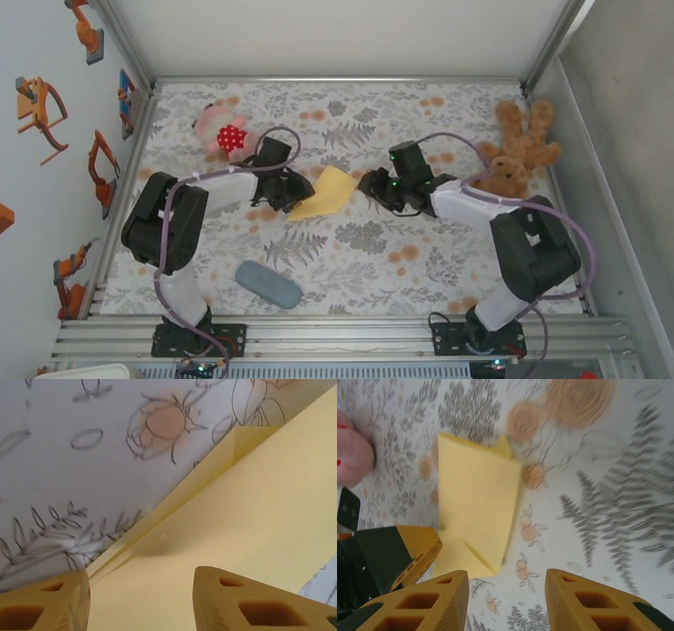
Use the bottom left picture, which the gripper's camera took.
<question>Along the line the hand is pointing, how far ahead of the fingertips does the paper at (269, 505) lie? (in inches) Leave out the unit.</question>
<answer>1.4</answer>
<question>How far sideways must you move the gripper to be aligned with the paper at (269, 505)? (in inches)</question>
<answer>right 1.9</answer>
